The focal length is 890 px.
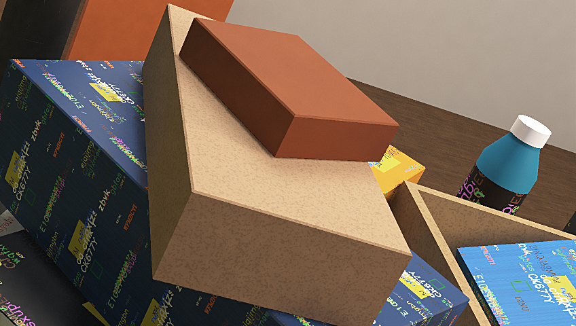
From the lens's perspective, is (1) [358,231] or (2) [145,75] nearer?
(1) [358,231]

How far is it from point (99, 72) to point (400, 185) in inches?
10.10

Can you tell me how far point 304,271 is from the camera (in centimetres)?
36.6

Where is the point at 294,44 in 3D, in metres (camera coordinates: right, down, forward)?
(0.003, -0.063, 0.470)

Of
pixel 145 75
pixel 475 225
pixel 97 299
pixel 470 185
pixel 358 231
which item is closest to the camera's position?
pixel 358 231

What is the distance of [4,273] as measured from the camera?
0.437m

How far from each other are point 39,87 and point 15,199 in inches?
2.52

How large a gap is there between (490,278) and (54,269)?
0.305 metres

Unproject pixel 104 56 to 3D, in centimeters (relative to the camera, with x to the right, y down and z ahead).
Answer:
(-47.4, -27.7, 230.5)

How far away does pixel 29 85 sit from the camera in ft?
1.513

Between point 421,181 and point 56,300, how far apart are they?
2519mm

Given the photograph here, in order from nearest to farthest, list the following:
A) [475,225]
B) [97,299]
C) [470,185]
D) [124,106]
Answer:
1. [97,299]
2. [124,106]
3. [475,225]
4. [470,185]

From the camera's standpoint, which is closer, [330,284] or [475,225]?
[330,284]

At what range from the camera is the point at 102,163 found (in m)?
0.430

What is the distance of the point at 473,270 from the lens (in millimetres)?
621

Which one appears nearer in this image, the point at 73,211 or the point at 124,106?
the point at 73,211

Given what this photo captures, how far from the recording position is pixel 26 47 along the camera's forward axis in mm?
553

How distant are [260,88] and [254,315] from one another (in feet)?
0.332

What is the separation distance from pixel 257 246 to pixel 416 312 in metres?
0.107

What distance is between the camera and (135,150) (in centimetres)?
44.3

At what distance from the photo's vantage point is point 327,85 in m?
0.436

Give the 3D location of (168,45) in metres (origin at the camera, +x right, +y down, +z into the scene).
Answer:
(-0.063, -0.062, 0.472)

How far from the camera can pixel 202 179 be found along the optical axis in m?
0.349
